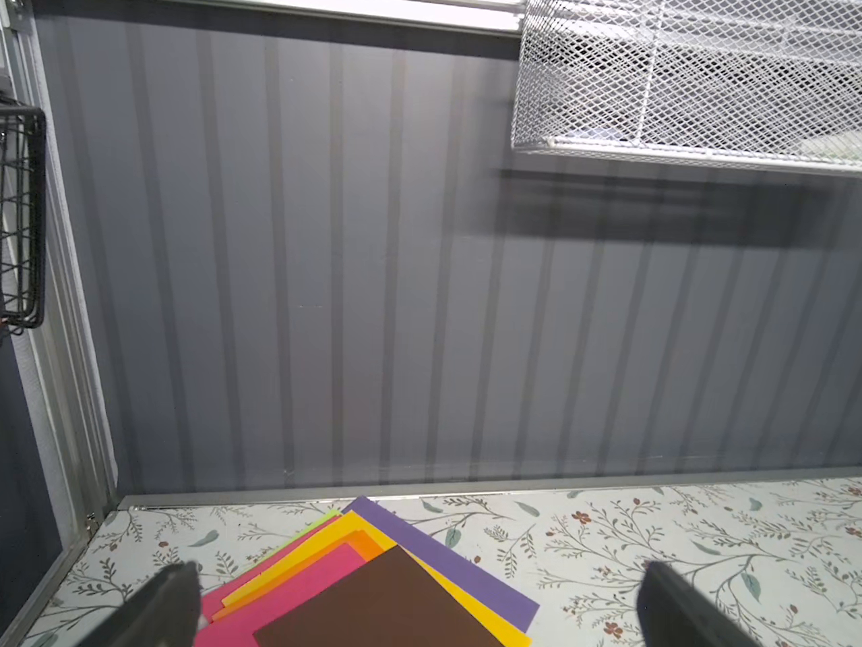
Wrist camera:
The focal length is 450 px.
sideways + vertical offset from gripper axis to the purple sheet seen at (514, 607)
Answer in a sentence.
Answer: The gripper is lined up with the purple sheet seen at (514, 607) once it moves 89 mm to the right and 294 mm down.
Moving forward 400 mm along where it's aimed, does the hand stay short of the purple sheet seen at (514, 607)? (yes/no)
Answer: No.
